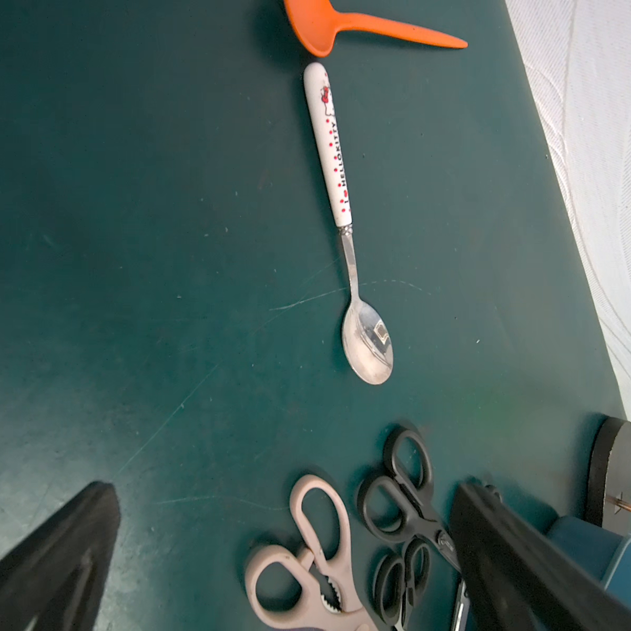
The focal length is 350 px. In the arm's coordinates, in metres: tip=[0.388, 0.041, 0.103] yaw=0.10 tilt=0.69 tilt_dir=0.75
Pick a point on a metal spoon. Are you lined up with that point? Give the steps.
Metal spoon: at (366, 334)
Spot straight below the gripper: (181, 405)
Error right in the image ≈ 0.110 m
Error up in the image ≈ 0.025 m
Image right, in the arm's axes = (cos(yaw), sin(yaw)) = (cos(0.10), sin(0.10)) = (0.995, 0.100)
Image up, in the arm's axes = (-sin(yaw), cos(yaw)) = (-0.100, 0.995)
Move = error right × image right + error up × image up = 0.110 × (0.995, 0.100) + 0.025 × (-0.100, 0.995) = (0.107, 0.036) m
New position = tip + move = (0.388, 0.041) + (0.107, 0.036) = (0.495, 0.077) m
Length of the move = √(0.107² + 0.036²) = 0.113 m
Lined up (within 0.02 m)? 0.113 ≥ 0.02, so no
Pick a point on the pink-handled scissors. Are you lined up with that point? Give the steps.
Pink-handled scissors: at (313, 612)
Spot straight below the gripper: (181, 405)
Error right in the image ≈ 0.076 m
Error up in the image ≈ -0.134 m
Image right, in the arm's axes = (cos(yaw), sin(yaw)) = (cos(0.10), sin(0.10)) = (0.995, 0.100)
Image up, in the arm's axes = (-sin(yaw), cos(yaw)) = (-0.100, 0.995)
Move = error right × image right + error up × image up = 0.076 × (0.995, 0.100) + (-0.134) × (-0.100, 0.995) = (0.089, -0.126) m
New position = tip + move = (0.388, 0.041) + (0.089, -0.126) = (0.477, -0.085) m
Length of the move = √(0.089² + (-0.126)²) = 0.154 m
Lined up (within 0.02 m)? 0.154 ≥ 0.02, so no
